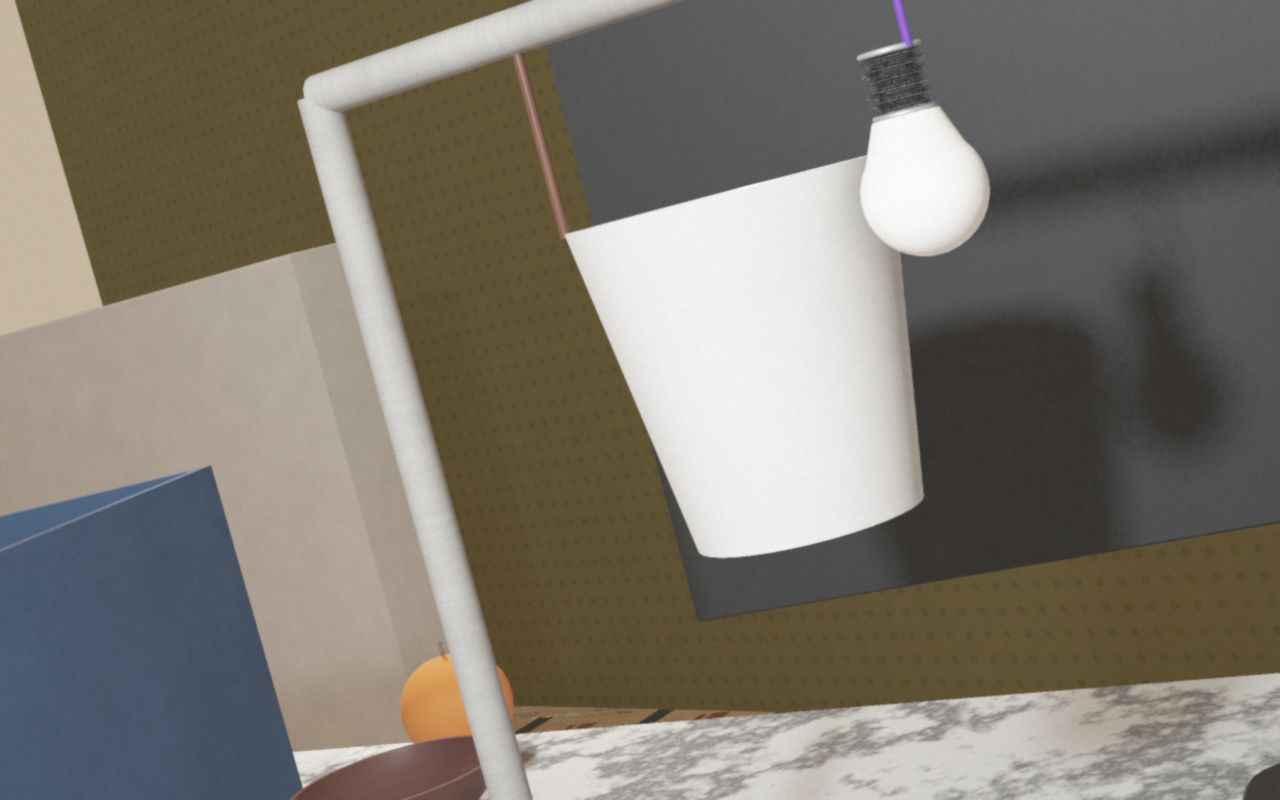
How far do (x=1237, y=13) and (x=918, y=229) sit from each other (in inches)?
11.41

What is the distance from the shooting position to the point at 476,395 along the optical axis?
4.68 meters

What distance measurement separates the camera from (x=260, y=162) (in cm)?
508.8

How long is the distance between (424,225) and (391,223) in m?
0.13

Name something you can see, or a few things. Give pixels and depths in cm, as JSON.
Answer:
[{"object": "bulb", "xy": [917, 162], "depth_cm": 48.7}]

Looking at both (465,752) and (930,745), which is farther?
(465,752)

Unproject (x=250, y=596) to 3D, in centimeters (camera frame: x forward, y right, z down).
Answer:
(310.8, -59.7, 30.1)

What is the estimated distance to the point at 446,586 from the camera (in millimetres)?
591

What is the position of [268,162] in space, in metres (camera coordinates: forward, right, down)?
(5.062, -0.928, -0.593)

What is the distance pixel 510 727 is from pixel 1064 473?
0.28 meters

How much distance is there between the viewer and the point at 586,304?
431.6cm

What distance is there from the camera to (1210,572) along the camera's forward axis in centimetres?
334.3

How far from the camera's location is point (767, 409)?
20.33 inches

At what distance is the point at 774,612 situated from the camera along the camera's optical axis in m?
4.13

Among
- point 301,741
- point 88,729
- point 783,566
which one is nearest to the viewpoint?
point 783,566

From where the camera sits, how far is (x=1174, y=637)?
11.250 feet

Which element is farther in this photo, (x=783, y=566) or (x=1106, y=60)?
(x=783, y=566)

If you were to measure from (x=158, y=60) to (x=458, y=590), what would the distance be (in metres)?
4.97
